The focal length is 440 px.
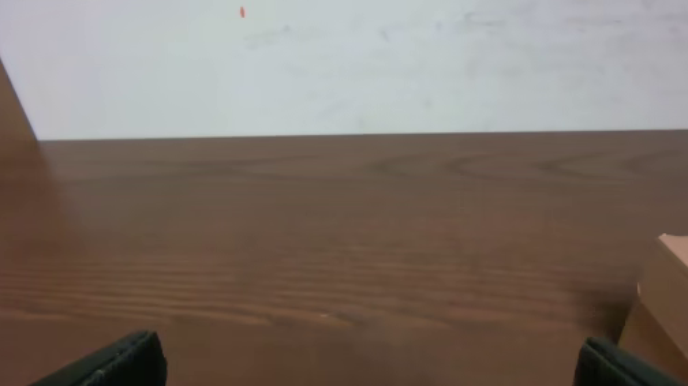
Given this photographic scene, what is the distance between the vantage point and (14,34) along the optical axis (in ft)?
1.966

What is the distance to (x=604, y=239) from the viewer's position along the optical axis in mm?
378

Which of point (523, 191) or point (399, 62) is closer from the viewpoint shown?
point (523, 191)

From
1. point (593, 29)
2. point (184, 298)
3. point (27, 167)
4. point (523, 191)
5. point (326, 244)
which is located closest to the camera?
point (184, 298)

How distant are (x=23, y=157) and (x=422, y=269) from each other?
0.586m

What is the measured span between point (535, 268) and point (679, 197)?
20.1 centimetres

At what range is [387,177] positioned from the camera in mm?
502

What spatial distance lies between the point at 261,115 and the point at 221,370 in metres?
0.387

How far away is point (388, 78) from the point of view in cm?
56.0

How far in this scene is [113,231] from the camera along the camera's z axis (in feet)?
1.485

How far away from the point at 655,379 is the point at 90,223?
0.507 m

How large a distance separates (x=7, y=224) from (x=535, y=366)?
20.62 inches

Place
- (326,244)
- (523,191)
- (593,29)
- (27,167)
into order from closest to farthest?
(326,244) < (523,191) < (593,29) < (27,167)

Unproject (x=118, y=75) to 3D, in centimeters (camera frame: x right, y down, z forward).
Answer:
(-30.1, -15.7, 60.9)

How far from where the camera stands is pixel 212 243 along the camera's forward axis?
0.420m

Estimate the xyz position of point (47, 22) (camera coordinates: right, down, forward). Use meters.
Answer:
(-0.378, -0.218, 0.585)

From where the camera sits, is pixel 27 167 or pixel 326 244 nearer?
pixel 326 244

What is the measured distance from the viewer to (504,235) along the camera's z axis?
395mm

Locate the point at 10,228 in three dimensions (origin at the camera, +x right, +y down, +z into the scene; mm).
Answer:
(-344, 37, 471)

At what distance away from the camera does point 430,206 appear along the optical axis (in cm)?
44.5

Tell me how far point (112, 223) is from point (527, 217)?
41.6 cm

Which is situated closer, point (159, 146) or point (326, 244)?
point (326, 244)

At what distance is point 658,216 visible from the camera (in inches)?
15.78
